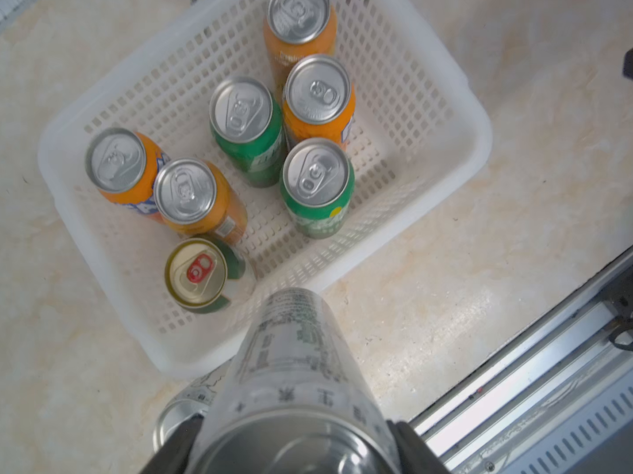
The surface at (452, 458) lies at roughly 33.7 cm from the camera.
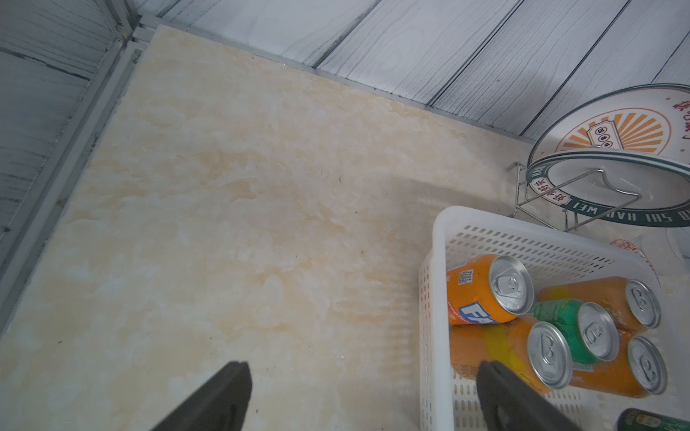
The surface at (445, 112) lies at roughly 48.6 cm from the camera.
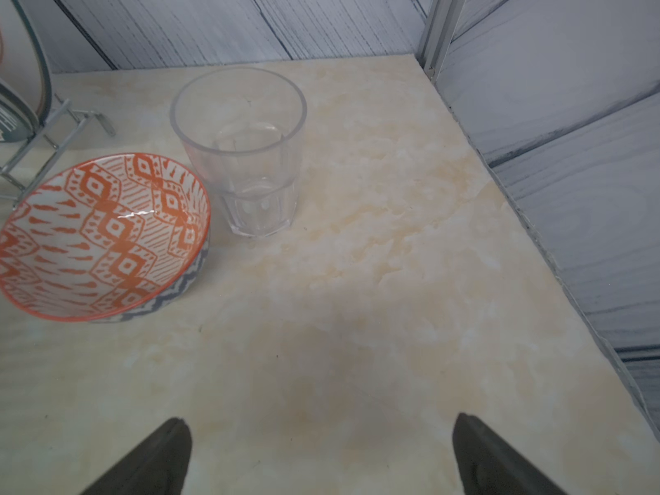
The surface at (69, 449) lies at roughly 14.9 cm from the camera.
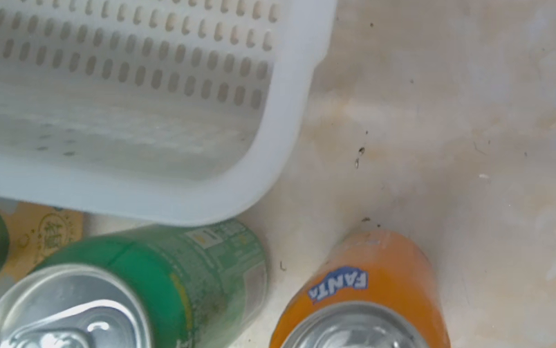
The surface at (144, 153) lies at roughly 21.1 cm from the camera.
